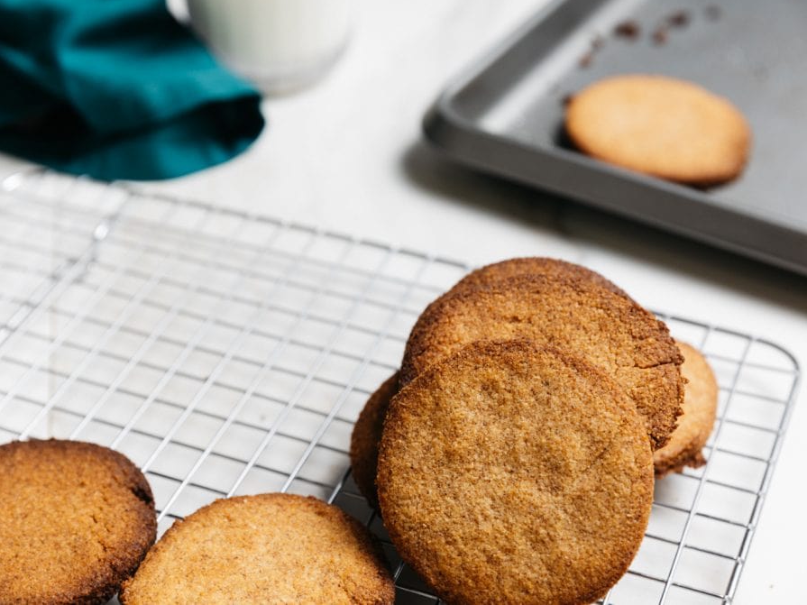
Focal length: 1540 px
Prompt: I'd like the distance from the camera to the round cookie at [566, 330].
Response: 43.4 centimetres

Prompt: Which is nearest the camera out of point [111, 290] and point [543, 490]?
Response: point [543, 490]

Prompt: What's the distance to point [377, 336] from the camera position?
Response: 53.7 centimetres

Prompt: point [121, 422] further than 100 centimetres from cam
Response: no

